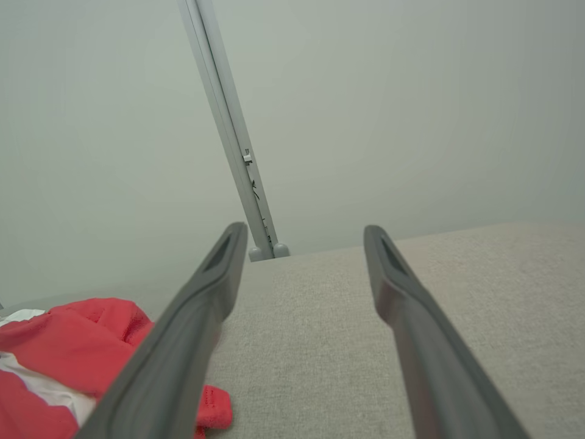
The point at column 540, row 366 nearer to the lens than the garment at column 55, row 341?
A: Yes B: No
A
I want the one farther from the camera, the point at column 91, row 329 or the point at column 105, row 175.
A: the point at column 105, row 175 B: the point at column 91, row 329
A
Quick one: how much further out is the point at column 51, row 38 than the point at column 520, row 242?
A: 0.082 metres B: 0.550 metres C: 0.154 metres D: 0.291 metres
D
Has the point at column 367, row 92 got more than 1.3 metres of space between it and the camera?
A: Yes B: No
B
